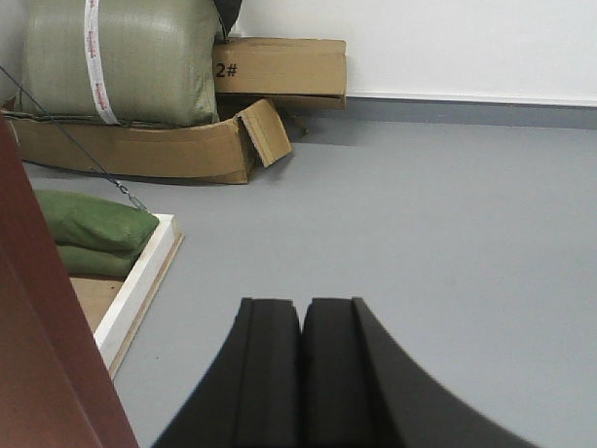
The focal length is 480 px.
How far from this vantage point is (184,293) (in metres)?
1.342

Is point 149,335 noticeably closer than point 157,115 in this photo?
Yes

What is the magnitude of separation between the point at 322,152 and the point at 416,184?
0.402 metres

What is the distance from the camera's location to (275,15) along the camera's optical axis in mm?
1880

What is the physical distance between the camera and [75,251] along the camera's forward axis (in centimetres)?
132.5

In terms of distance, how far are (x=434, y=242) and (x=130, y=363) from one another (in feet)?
3.001

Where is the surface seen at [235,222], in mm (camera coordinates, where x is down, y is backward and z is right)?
(-5, -1578, -207)

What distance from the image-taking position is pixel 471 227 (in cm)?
152.6

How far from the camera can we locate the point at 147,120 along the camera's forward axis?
156.4 centimetres

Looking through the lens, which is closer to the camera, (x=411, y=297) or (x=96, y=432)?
(x=96, y=432)

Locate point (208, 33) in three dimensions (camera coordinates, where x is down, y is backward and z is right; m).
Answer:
(-0.645, -1.615, -0.303)

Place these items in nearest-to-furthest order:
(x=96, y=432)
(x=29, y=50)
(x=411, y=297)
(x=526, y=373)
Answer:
(x=96, y=432) → (x=526, y=373) → (x=411, y=297) → (x=29, y=50)

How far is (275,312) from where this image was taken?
0.123 meters

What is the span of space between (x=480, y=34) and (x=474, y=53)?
0.236 feet

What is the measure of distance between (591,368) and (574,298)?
219 millimetres

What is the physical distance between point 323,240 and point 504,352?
23.13 inches

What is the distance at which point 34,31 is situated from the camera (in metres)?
1.493

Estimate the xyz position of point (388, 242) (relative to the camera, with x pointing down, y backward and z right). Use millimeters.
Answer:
(58, -1481, 275)

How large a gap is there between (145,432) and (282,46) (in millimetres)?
1361

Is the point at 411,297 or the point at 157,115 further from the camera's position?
the point at 157,115

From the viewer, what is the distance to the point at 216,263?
4.695 ft

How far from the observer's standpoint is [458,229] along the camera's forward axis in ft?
4.986

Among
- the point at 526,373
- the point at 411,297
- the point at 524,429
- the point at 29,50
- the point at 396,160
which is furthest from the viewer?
the point at 396,160
